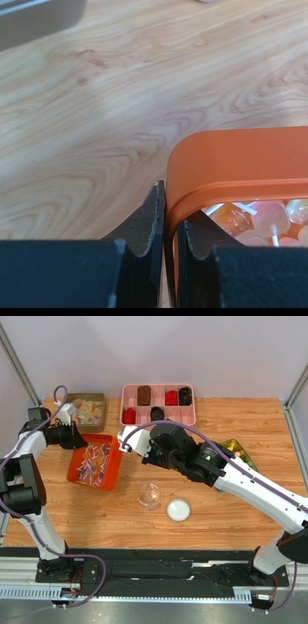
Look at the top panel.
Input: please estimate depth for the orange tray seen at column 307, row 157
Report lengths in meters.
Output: 0.102 m from the camera.
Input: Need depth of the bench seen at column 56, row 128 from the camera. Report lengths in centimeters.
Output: 21.7 cm.
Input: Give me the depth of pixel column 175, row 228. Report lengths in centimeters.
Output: The camera is 9.3 cm from pixel column 175, row 228.
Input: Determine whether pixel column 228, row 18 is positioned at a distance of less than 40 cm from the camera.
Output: yes
